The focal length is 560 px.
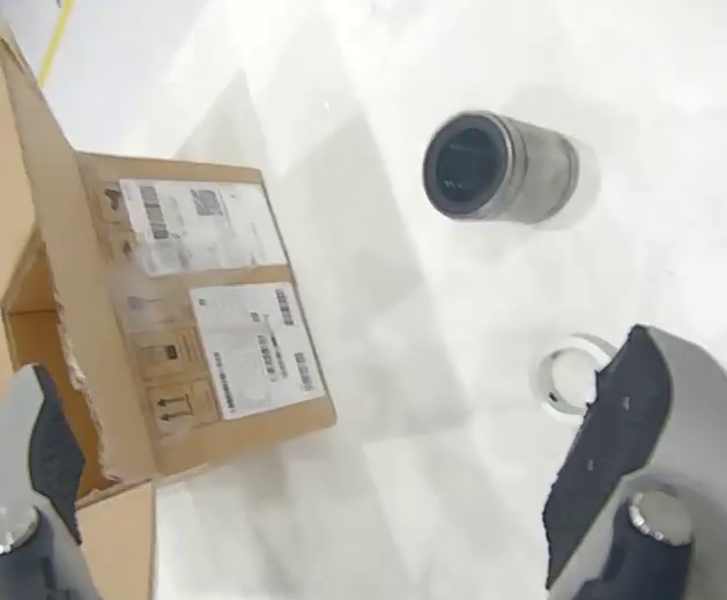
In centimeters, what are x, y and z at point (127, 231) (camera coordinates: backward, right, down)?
(-38.2, -16.7, -4.8)

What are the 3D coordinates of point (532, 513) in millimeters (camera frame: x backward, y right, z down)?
(-337, 104, 133)

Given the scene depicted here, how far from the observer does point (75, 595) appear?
7.2cm

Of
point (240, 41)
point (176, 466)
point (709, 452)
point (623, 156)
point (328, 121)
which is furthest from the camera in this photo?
point (240, 41)

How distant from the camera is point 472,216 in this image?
0.902ft

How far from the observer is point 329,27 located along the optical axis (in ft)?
1.403

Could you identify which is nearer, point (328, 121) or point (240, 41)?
point (328, 121)

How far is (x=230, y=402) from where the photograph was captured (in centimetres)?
38.3

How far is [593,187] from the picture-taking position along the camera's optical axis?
0.299 metres

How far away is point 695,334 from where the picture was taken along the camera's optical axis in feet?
0.881

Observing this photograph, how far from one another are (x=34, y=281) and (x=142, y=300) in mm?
236

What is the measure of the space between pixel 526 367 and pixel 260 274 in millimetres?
223

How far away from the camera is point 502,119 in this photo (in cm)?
26.1

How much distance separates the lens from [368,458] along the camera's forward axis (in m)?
0.435

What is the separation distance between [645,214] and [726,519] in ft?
0.775

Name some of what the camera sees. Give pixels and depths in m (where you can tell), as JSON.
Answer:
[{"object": "dark metal cylinder", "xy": [504, 167], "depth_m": 0.253}, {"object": "white ring", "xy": [547, 375]}]

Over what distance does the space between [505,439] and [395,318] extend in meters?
0.115

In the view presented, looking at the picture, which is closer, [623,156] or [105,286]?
[623,156]
